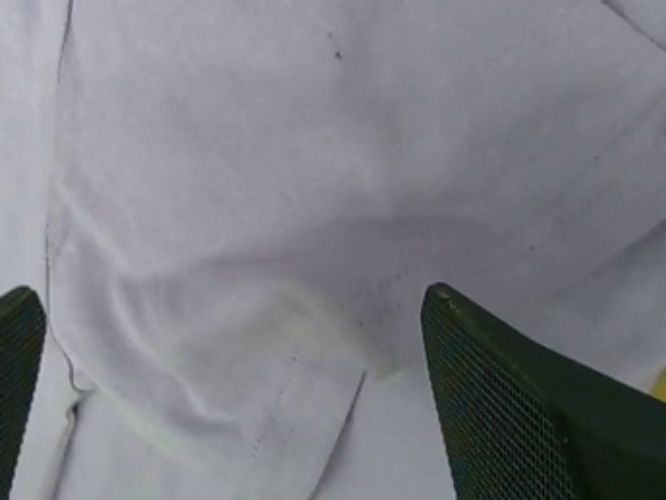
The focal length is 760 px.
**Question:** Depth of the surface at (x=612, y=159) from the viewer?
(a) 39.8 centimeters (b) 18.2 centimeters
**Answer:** b

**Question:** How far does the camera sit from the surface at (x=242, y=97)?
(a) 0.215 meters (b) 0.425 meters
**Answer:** a

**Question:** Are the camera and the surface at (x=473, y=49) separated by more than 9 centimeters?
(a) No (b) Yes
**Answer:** b

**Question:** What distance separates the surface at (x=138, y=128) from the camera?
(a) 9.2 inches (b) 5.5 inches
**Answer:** a

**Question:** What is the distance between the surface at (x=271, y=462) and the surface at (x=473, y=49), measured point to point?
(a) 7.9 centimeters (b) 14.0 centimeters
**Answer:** b

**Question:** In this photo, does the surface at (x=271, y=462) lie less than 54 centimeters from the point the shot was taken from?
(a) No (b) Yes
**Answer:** b

